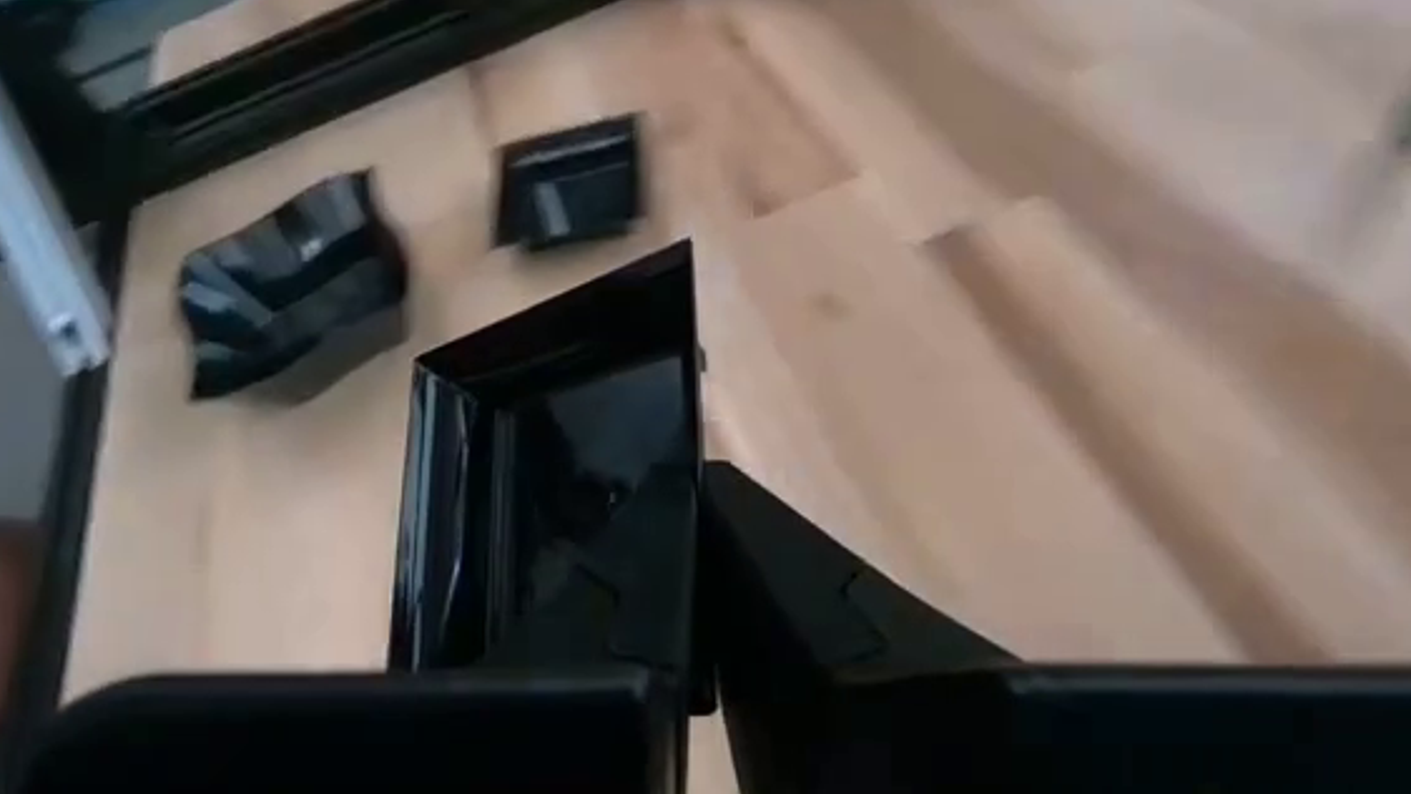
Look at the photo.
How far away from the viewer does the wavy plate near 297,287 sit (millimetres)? About 305 mm from the camera.
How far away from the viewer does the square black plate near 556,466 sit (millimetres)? About 134 mm from the camera.
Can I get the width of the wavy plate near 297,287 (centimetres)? Approximately 8 cm.
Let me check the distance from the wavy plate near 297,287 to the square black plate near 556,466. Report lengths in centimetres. Roughly 21 cm.
